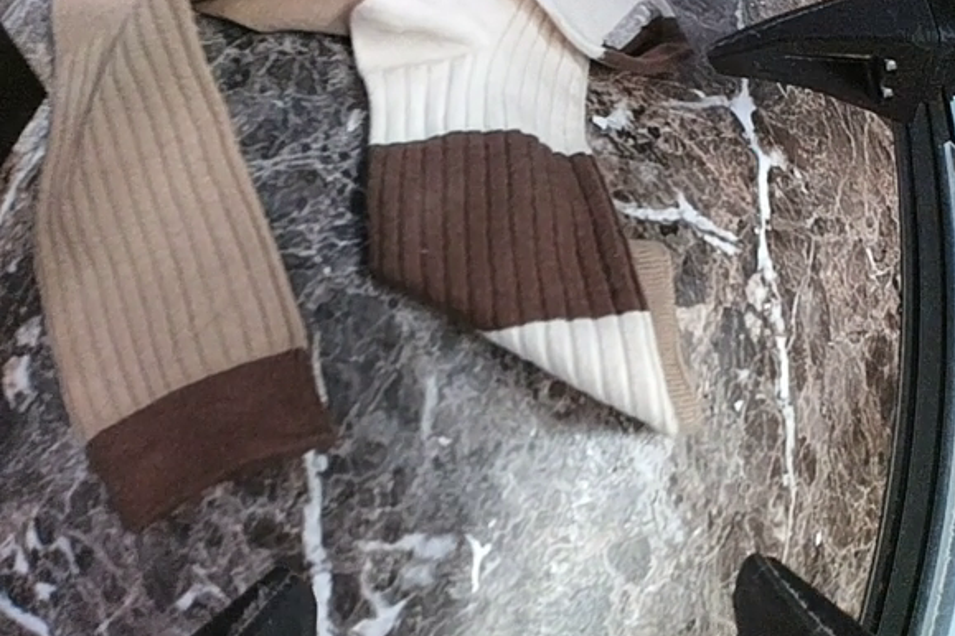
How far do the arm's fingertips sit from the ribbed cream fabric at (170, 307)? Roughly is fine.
120 mm.
